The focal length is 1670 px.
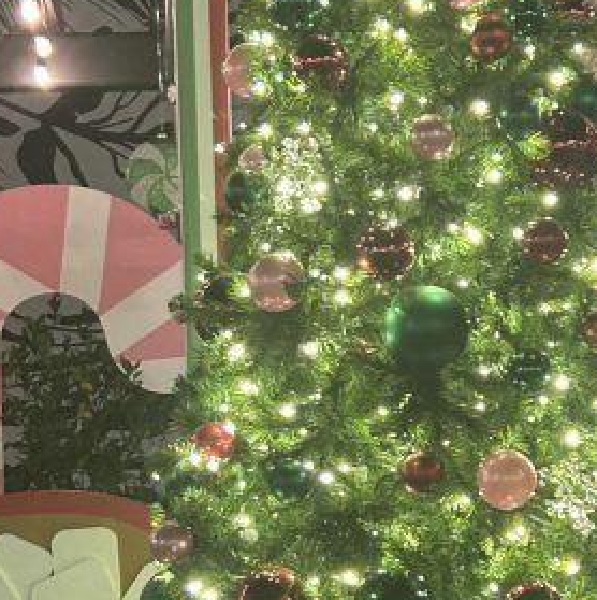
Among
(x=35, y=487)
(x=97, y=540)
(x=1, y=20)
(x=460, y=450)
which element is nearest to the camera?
(x=460, y=450)

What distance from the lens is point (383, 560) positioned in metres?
2.50

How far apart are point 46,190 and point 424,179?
253 centimetres

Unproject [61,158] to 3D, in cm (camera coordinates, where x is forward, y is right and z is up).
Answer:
(803, -111, 66)

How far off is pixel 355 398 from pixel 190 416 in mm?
361

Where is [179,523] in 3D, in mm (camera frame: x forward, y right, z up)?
(2690, -191, -359)

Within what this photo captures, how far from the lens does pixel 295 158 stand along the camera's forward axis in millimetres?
2740

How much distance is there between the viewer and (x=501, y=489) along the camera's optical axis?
2.40 metres

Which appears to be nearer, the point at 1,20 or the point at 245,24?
the point at 245,24

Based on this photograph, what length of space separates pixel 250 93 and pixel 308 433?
0.67m

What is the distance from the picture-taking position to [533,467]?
2.45 metres

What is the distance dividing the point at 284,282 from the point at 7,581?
136 cm

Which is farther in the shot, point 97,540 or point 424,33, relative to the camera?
point 97,540

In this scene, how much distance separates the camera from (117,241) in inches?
192

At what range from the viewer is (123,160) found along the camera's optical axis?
800 centimetres

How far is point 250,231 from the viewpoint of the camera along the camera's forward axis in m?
2.76

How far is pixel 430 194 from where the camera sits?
262 cm

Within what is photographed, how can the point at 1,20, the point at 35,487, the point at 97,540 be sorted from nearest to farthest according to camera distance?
the point at 97,540
the point at 35,487
the point at 1,20

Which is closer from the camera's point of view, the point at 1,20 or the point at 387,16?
the point at 387,16

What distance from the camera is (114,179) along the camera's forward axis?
8.03 m

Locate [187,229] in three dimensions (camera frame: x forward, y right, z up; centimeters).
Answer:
(414, -27, 17)

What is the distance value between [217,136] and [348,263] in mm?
1646

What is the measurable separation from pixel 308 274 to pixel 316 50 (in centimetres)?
35
